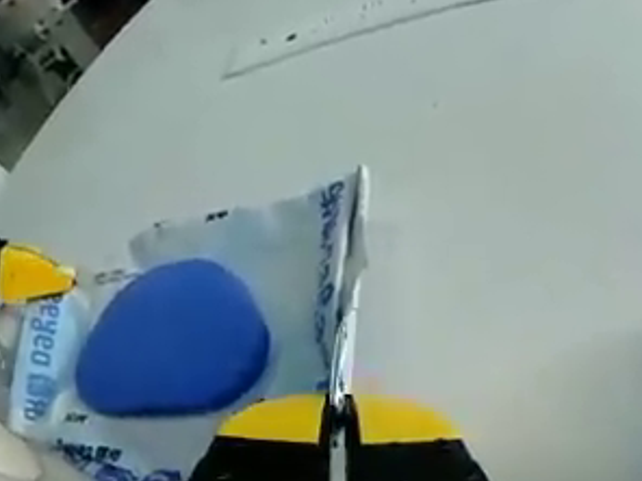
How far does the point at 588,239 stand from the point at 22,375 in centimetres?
29.0

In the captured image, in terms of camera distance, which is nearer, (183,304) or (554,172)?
(554,172)

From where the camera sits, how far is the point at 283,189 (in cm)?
24.4

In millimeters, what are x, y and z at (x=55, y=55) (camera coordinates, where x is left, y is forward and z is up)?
(2618, 3643, 1737)

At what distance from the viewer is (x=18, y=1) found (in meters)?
3.804

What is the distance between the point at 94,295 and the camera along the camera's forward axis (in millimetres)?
245

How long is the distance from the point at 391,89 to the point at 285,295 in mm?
142

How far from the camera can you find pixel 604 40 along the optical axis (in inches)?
7.66

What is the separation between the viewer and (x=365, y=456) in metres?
0.085

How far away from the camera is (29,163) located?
55.4cm

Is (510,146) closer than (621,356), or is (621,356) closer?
(621,356)

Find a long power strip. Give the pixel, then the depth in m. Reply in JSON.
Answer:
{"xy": [408, 7], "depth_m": 0.302}

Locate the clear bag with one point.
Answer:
(270,263)

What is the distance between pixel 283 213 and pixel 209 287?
0.150ft

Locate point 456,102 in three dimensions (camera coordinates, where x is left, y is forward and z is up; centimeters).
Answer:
(-7.0, 22.1, 7.0)

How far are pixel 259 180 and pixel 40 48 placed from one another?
15.639 ft

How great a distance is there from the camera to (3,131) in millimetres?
4085

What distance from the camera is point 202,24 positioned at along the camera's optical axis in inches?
20.09

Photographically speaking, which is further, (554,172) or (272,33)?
(272,33)
